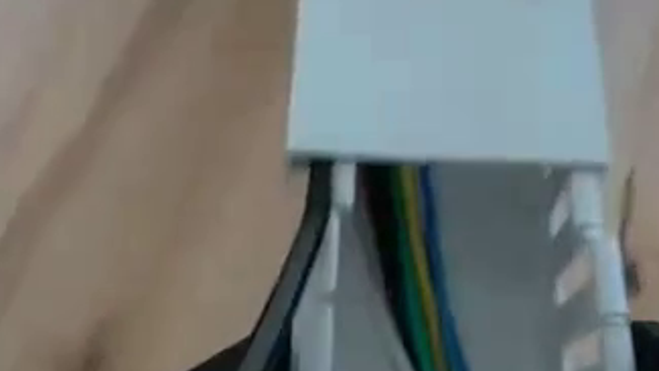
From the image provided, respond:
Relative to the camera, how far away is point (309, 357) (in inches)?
3.62

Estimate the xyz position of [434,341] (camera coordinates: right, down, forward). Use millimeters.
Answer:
(19, 28, 114)

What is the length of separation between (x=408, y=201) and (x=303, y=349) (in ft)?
0.122

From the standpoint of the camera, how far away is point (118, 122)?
0.175m

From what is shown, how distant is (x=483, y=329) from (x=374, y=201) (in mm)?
31

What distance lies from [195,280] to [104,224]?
2.7 cm

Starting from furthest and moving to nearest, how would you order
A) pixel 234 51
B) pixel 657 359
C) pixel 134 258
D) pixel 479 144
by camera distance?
pixel 234 51
pixel 134 258
pixel 479 144
pixel 657 359

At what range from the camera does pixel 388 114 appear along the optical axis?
4.37 inches

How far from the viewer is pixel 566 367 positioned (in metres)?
0.104

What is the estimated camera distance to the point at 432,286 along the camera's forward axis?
116 millimetres

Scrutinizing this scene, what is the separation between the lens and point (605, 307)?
0.310ft

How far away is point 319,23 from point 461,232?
4.5 cm

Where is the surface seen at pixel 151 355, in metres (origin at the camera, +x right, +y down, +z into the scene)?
(-0.040, 0.038, 0.148)

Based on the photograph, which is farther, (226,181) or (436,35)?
(226,181)

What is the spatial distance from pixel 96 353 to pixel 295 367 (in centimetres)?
7.4

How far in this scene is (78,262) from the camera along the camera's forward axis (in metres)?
0.158

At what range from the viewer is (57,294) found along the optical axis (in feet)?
0.506

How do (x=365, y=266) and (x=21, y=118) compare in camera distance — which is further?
(x=21, y=118)

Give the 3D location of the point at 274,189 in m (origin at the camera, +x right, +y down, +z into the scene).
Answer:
(-0.013, 0.001, 0.165)

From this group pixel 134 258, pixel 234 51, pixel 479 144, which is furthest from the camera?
pixel 234 51

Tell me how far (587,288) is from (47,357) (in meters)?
0.115

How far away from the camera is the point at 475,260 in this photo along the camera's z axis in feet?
0.392

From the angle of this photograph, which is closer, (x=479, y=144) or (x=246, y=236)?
(x=479, y=144)
